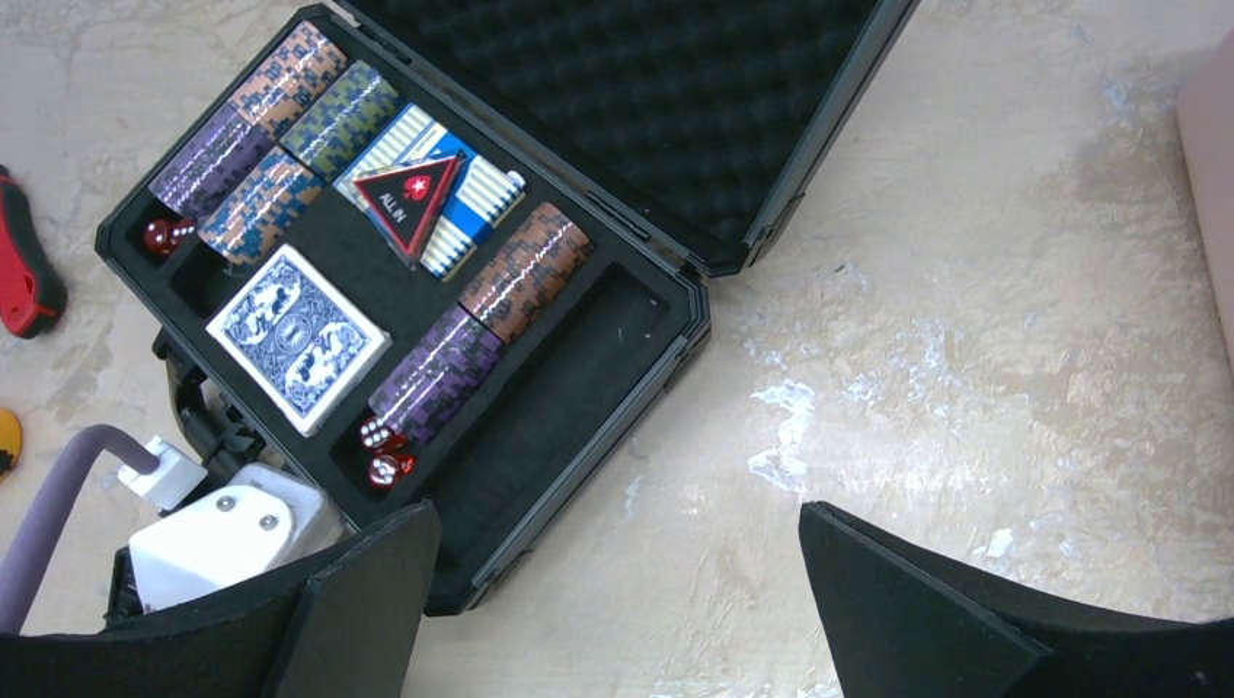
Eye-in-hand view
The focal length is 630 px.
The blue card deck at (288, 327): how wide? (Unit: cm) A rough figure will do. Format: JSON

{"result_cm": 6}

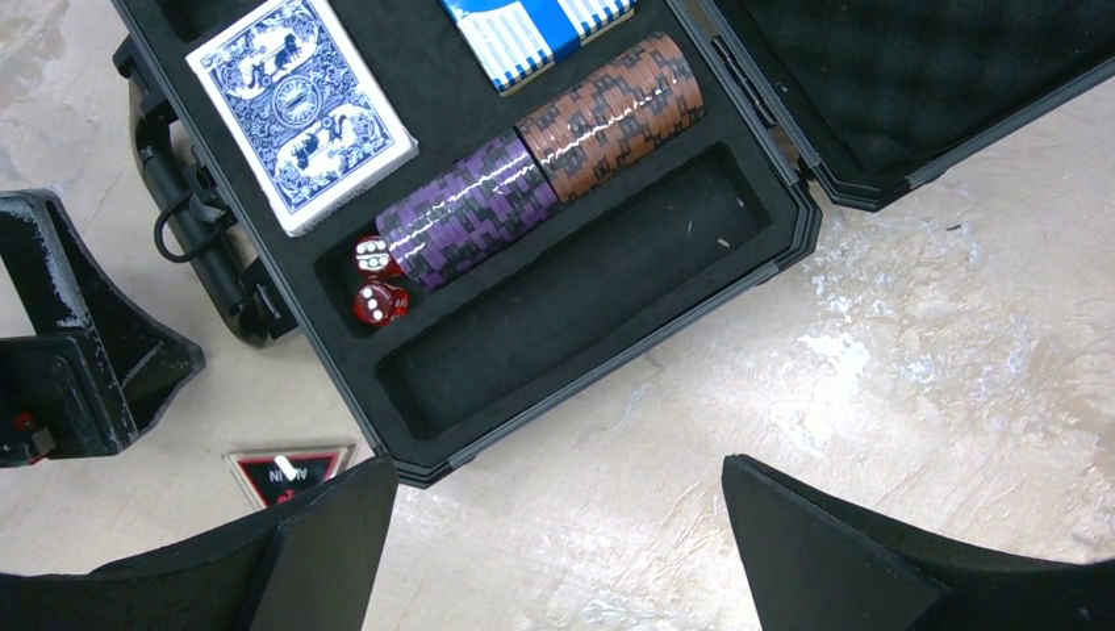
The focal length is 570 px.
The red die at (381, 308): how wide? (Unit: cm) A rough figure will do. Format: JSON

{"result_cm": 2}

